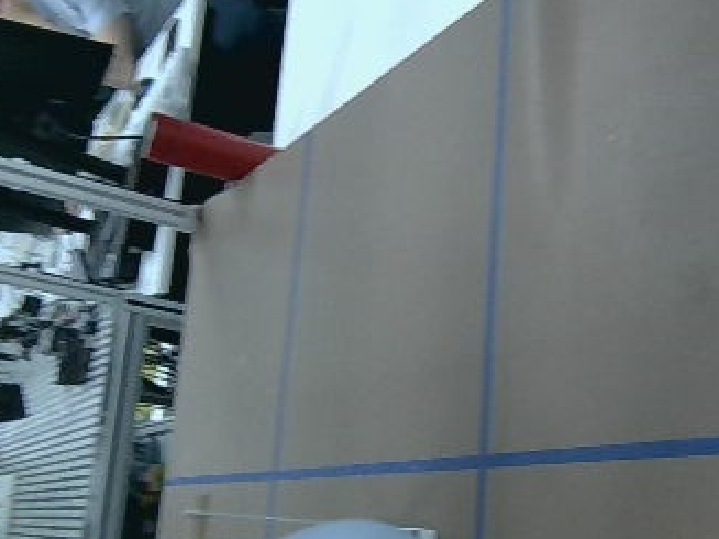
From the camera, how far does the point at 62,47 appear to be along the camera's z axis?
2.11 meters

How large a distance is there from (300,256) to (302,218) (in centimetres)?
4.6

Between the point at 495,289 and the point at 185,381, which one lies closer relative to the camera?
the point at 495,289

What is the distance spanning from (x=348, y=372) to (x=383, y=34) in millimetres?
523

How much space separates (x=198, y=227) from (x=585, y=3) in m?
0.89

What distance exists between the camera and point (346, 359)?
0.99 metres

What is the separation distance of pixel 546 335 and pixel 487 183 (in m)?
0.17

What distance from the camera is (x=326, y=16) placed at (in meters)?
1.51

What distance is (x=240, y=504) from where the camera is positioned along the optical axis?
116.7 centimetres

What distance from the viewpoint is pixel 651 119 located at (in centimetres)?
64.8

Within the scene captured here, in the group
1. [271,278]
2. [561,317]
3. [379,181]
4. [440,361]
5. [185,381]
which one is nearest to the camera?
[561,317]

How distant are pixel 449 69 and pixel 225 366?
557mm

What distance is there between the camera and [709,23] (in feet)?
2.03

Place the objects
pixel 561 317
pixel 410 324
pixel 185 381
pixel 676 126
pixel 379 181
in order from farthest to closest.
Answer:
pixel 185 381, pixel 379 181, pixel 410 324, pixel 561 317, pixel 676 126

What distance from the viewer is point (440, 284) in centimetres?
85.1

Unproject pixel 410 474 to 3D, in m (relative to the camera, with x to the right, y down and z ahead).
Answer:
(0.042, 0.169, 0.833)

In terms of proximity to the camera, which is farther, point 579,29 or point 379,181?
point 379,181

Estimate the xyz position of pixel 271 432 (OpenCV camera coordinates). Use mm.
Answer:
(-96, 180, 1122)

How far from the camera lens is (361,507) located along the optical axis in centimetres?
89.9

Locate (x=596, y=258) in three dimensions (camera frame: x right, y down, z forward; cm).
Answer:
(15.9, -0.7, 66.9)

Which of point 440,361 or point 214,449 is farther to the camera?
point 214,449

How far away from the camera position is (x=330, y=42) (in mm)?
1475

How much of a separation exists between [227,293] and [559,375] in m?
0.75
